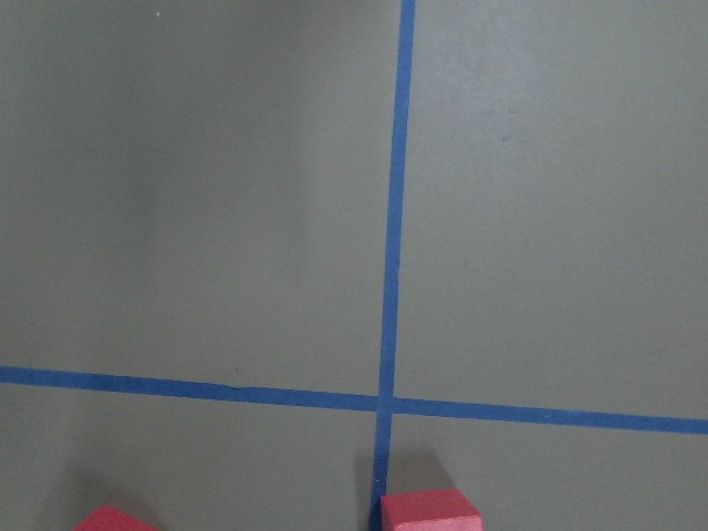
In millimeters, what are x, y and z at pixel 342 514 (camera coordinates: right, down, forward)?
(-7, 156, 323)

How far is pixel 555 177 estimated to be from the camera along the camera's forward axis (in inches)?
14.15

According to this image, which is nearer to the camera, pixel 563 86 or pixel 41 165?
pixel 41 165

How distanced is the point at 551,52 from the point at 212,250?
276mm

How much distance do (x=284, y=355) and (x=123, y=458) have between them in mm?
116

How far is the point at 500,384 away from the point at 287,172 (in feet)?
0.657

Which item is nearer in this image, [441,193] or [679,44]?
[441,193]

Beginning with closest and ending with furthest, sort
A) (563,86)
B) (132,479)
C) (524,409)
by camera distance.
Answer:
(132,479) → (524,409) → (563,86)

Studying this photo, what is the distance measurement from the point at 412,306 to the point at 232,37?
22.0 centimetres

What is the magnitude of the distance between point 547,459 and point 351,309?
0.534 feet

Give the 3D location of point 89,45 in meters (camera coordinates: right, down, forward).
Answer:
(-0.176, -0.148, 0.340)

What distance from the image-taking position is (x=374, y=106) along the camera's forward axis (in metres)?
0.353

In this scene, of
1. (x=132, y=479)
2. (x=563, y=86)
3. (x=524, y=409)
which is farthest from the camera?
(x=563, y=86)

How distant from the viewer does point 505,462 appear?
0.335 meters

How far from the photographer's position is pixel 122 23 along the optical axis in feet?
1.127

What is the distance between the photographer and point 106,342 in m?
0.322

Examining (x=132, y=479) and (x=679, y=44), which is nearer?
(x=132, y=479)

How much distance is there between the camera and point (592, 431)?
343 millimetres

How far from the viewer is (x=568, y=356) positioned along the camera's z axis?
0.347 meters

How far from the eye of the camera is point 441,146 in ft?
1.161

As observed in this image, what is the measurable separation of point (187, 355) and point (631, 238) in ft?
1.021

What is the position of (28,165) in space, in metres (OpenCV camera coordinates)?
(-0.210, -0.066, 0.329)

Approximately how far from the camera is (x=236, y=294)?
1.089 ft
